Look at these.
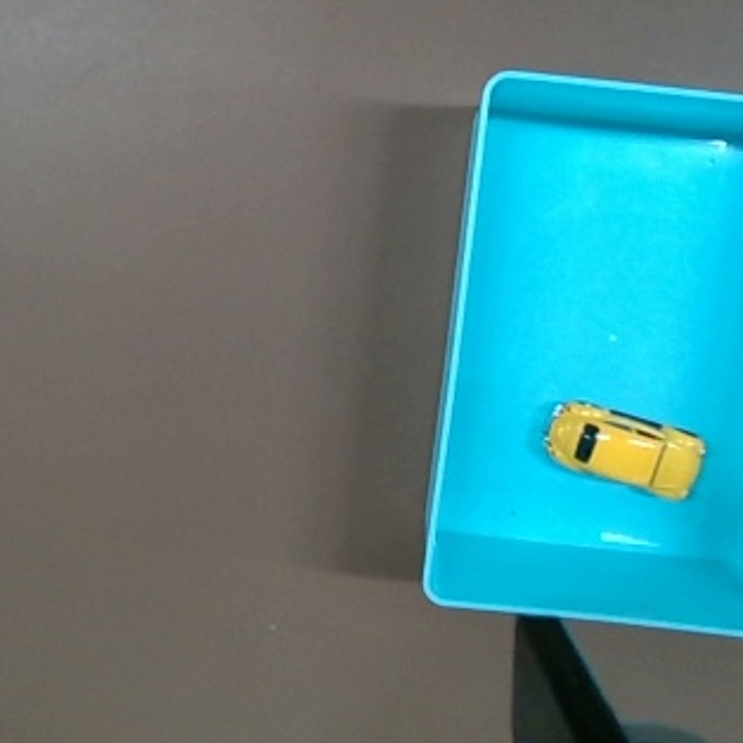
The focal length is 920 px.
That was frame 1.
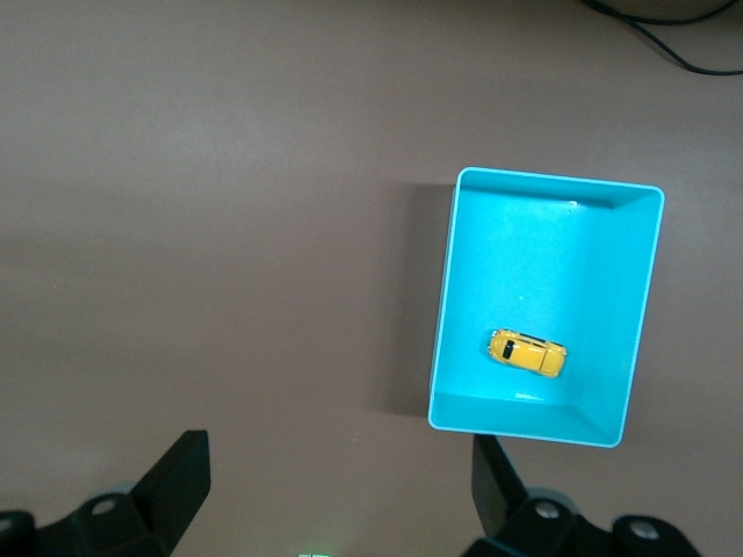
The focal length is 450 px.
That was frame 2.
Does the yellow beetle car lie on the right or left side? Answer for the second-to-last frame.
Right

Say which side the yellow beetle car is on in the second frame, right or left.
Right

